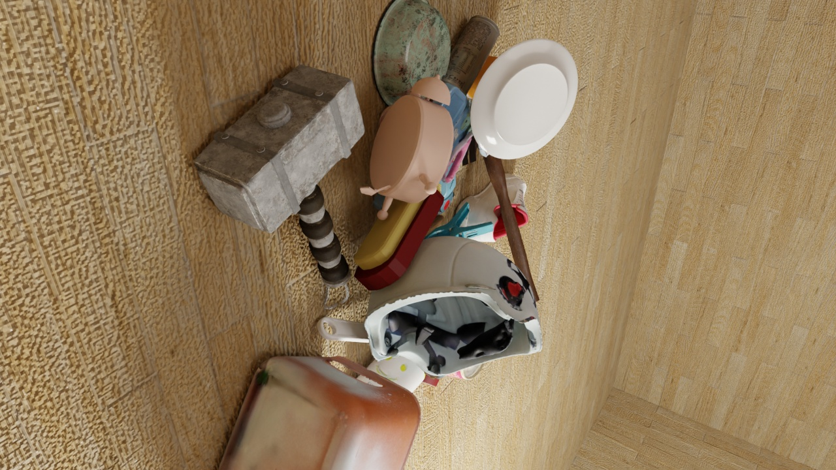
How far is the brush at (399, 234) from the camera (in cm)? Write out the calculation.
Edge pixels: (439, 189), (367, 290)
Real size across the view ≈ 16.5 cm
Size in the image = sqrt((439 - 367)^2 + (290 - 189)^2) = 124 px
Focal length ≈ 600 px
Distance from the camera = focal length * real size / size in the image = 600 * 16.5 / 124 = 79.8 cm
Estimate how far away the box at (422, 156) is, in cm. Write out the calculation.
Edge pixels: (437, 76), (382, 219)
Real size across the view ≈ 22.8 cm
Size in the image = sqrt((437 - 382)^2 + (219 - 76)^2) = 153 px
Distance from the camera = focal length * real size / size in the image = 600 * 22.8 / 153 = 89.4 cm
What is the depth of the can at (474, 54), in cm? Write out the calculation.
Edge pixels: (487, 17), (451, 84)
Real size across the view ≈ 11.6 cm
Size in the image = sqrt((487 - 451)^2 + (84 - 17)^2) = 76 px
Distance from the camera = focal length * real size / size in the image = 600 * 11.6 / 76 = 91.6 cm
